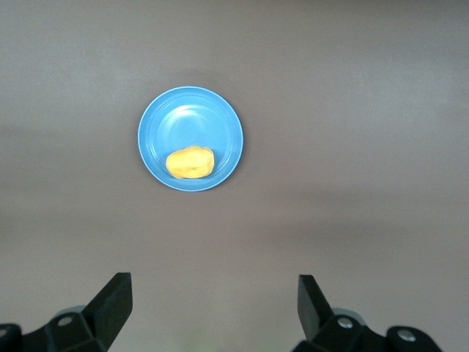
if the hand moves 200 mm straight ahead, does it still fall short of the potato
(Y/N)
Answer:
Y
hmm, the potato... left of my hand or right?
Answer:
left
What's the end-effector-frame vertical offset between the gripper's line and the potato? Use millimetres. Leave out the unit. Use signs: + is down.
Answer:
-44
